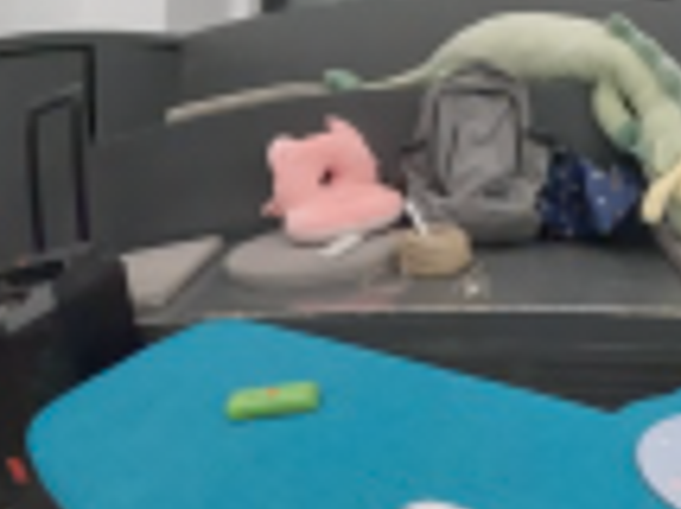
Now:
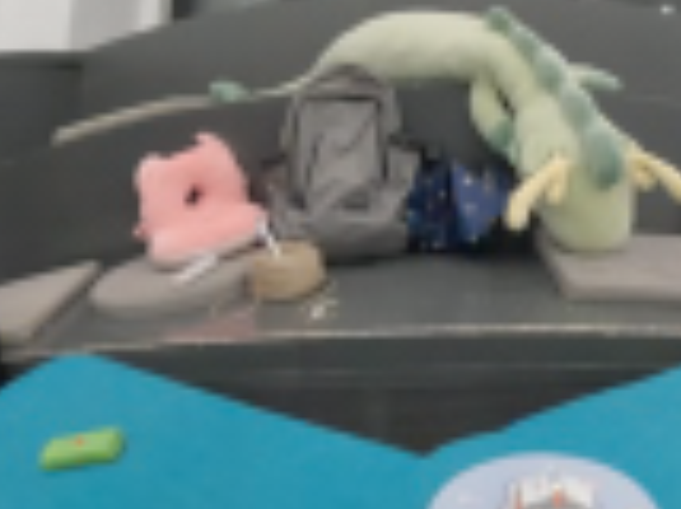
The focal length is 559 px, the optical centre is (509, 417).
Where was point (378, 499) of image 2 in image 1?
[589, 444]
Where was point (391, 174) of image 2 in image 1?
[525, 166]
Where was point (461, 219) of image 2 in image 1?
[593, 211]
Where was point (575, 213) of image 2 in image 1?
out of view
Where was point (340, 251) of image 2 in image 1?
[481, 235]
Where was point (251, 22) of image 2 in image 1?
[360, 14]
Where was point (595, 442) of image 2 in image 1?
out of view
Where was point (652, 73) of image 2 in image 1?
out of view
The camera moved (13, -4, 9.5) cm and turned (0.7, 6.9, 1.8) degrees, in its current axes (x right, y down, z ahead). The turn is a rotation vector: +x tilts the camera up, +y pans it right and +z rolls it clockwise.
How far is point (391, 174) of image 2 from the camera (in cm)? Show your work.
Same point in image 1: (525, 166)
Lens distortion: too large to triangulate
Estimated depth ≈ 110.8 cm
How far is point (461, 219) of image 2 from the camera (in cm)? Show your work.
Same point in image 1: (593, 211)
Lens distortion: too large to triangulate
Estimated depth ≈ 112.6 cm
